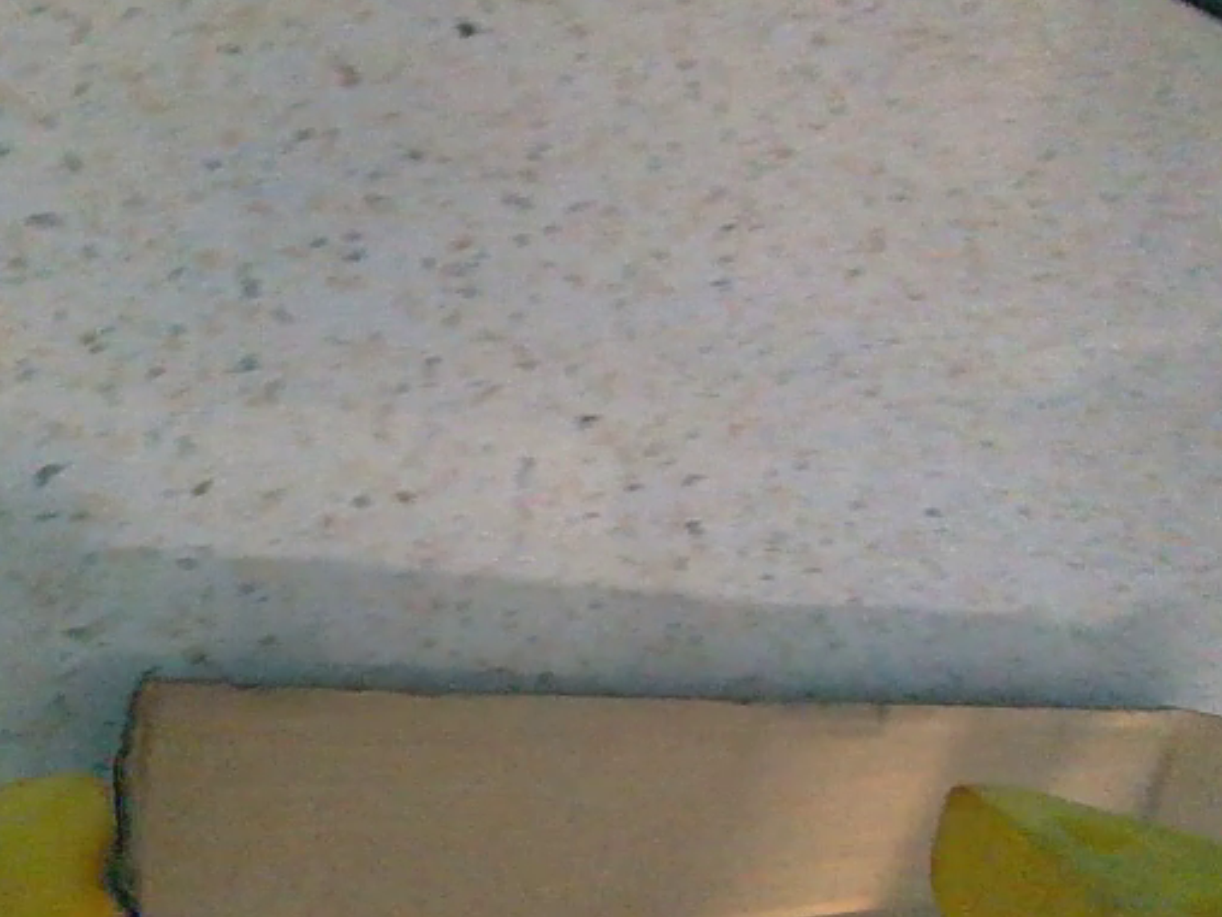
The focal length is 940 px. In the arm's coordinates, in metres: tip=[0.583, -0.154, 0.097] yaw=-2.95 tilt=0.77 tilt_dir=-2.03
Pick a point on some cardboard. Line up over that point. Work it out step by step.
Cardboard: pixel (393, 879)
Going straight down, the gripper lands at: (308, 739)
Offset right in the image ~ 0.017 m
Offset up in the image ~ -0.026 m
Image right, in the arm's axes = (cos(yaw), sin(yaw)) = (cos(-2.95), sin(-2.95)) = (-0.982, -0.190)
Image up, in the arm's axes = (-sin(yaw), cos(yaw)) = (0.190, -0.982)
Move = offset right * image right + offset up * image up = 0.017 * (-0.982, -0.190) + (-0.026) * (0.190, -0.982) = (-0.022, 0.022) m
New position = tip + move = (0.583, -0.154) + (-0.022, 0.022) = (0.561, -0.132) m
Distance to move = sqrt((-0.022)**2 + 0.022**2) = 0.031 m
Lined up already (within 0.02 m)? 0.031 >= 0.02, so no
